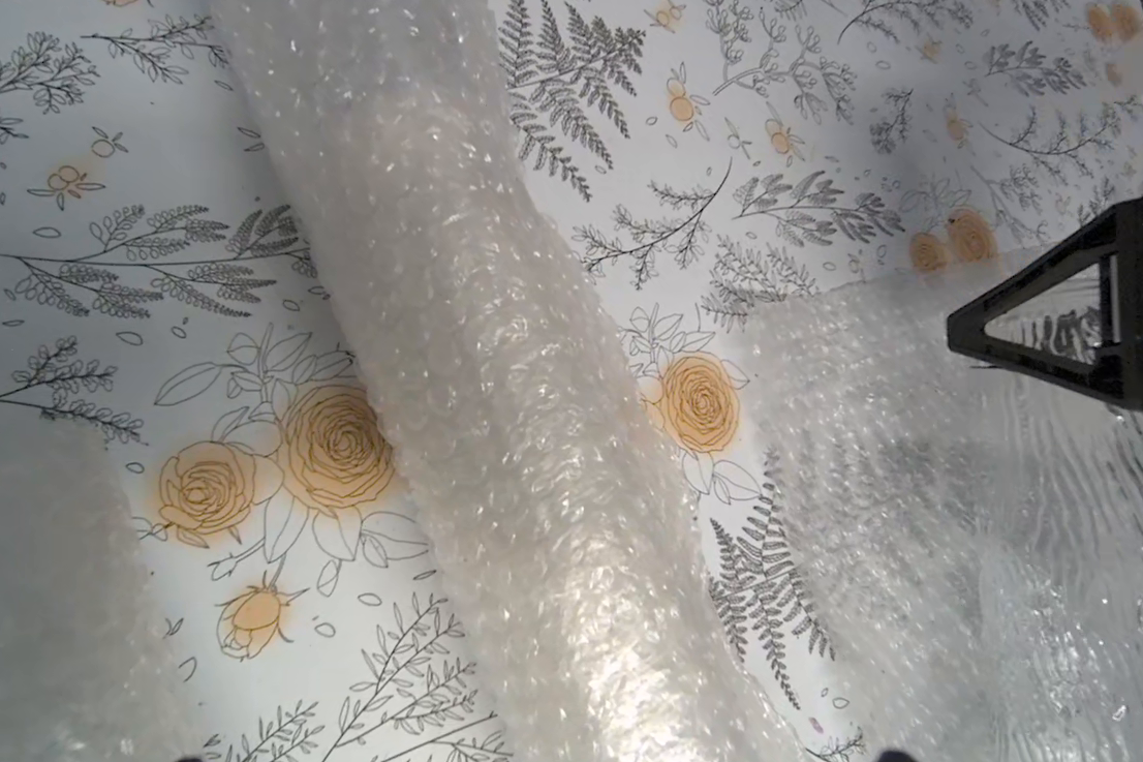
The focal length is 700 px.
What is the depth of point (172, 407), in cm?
21.1
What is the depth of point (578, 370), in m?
0.194
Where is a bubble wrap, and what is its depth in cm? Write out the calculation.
Position in the image: (661, 759)
Endpoints: (412, 492), (637, 397)
Apparent size = √((637 - 412)² + (492 - 397)²) = 244 px
Physical size ≈ 7.0 cm
Distance from the camera = focal length × physical size / apparent size = 700 × 7.0 / 244 = 20.1 cm
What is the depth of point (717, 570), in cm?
27.7
